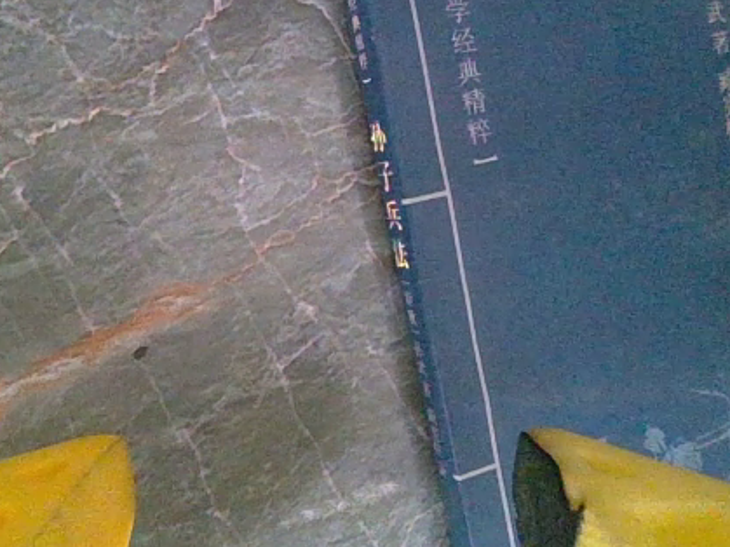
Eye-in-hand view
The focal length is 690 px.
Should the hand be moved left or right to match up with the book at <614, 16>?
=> right
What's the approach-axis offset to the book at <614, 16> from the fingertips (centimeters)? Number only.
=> 6.4
